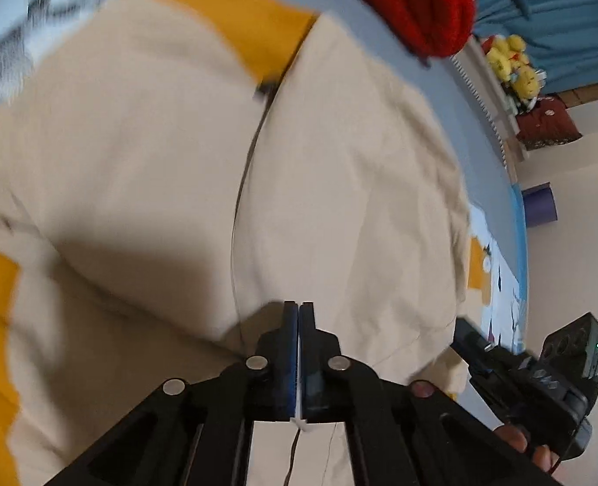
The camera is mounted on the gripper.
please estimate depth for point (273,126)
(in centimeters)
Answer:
~14.7 centimeters
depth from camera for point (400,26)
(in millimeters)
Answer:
~391 millimeters
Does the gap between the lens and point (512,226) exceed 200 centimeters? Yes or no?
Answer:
no
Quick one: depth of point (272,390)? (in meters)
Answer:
~0.069 meters
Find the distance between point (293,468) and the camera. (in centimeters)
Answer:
~14.9 centimeters
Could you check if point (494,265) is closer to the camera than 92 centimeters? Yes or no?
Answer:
yes
